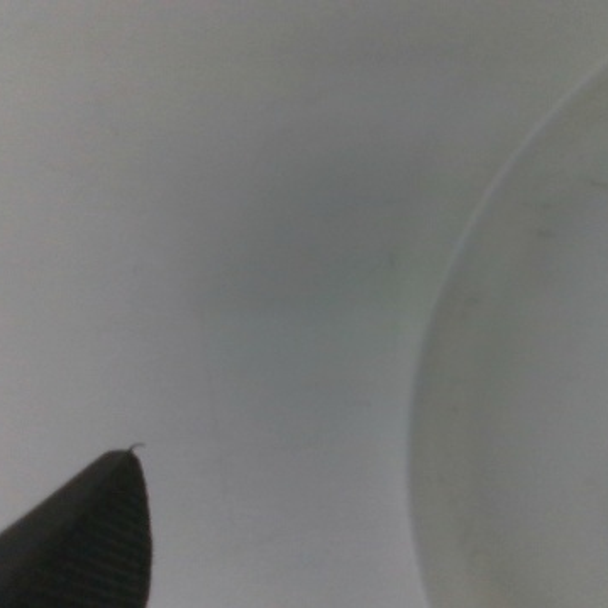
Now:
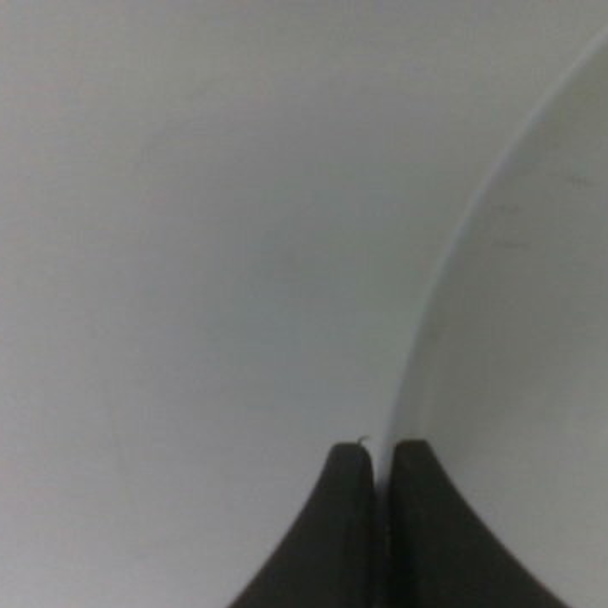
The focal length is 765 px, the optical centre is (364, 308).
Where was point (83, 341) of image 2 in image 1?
[184, 324]
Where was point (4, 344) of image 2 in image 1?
[108, 324]
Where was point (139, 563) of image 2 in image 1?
[221, 547]
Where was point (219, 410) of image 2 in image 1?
[309, 398]
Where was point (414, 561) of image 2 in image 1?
on the gripper
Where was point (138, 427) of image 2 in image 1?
[230, 412]
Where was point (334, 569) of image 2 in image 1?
on the gripper
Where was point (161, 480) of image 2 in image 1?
[249, 465]
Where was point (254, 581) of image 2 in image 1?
on the gripper
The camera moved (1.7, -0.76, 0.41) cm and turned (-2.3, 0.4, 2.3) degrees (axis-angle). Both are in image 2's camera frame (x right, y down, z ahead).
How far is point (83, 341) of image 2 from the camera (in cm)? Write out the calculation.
In image 1: (184, 324)
Lens distortion: small
Corrected for the turn = (184, 324) rotated by (2.3, -0.4, -2.3) degrees = (179, 301)
Parallax in x = 179 − 83 = 96 px
Pixels from centre = 179 − 364 = -185 px
Depth = (focal length × move right − pixels from centre × move ahead) / parallax = (765 × 1.7 − (-185) × 0.41) / 96 = (1300.5 − (-75.85)) / 96 = 1376.35 / 96 = 14.3 cm
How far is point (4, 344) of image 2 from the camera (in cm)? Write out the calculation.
In image 1: (108, 324)
Lens distortion: small
Corrected for the turn = (108, 324) rotated by (2.3, -0.4, -2.3) degrees = (102, 304)
Parallax in x = 102 − 4 = 98 px
Pixels from centre = 102 − 364 = -262 px
Depth = (focal length × move right − pixels from centre × move ahead) / parallax = (765 × 1.7 − (-262) × 0.41) / 98 = (1300.5 − (-107.42)) / 98 = 1407.92 / 98 = 14.4 cm
